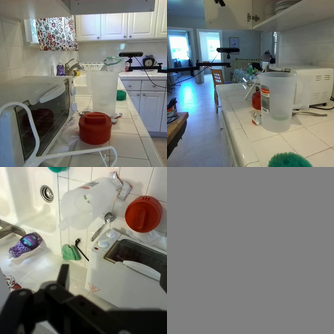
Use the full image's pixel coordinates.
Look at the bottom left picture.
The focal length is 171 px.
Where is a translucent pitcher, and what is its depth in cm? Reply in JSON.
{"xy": [97, 200], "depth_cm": 54.7}
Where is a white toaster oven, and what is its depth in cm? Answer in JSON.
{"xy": [116, 283], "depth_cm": 64.2}
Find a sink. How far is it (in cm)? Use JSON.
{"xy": [34, 214], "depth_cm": 121.0}
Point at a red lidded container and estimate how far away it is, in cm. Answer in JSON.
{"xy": [143, 214], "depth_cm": 57.9}
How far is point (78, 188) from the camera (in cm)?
54.2
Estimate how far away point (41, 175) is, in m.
1.06
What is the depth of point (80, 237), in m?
0.89
